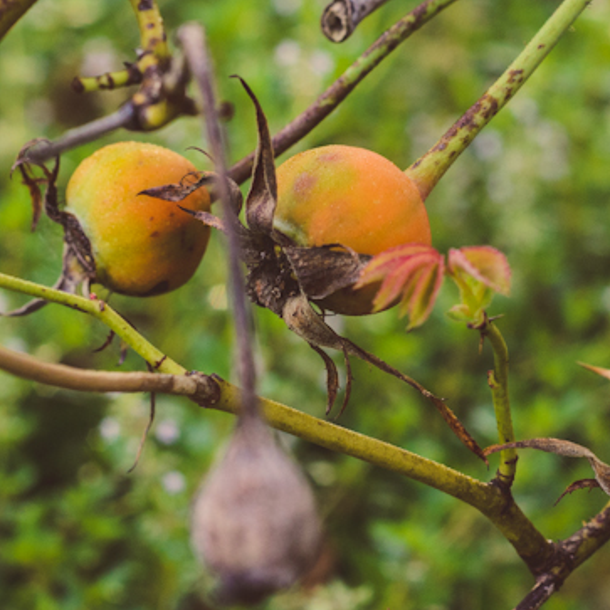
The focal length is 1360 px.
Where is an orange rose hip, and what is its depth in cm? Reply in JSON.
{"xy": [136, 219], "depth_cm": 17.5}
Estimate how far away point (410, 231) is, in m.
0.171
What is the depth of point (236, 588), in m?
0.131
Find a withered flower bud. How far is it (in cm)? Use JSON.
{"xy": [256, 516], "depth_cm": 13.0}
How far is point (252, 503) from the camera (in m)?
0.130
